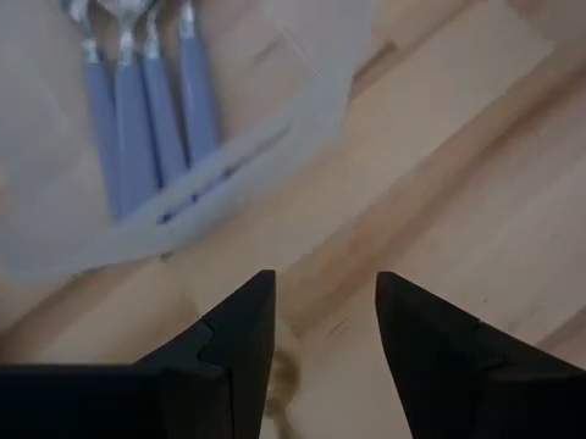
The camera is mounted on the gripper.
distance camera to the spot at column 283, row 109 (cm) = 19.0
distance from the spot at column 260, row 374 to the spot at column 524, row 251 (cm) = 14.3
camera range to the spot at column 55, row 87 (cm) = 20.5
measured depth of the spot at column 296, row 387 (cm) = 17.8
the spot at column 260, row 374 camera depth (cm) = 8.2
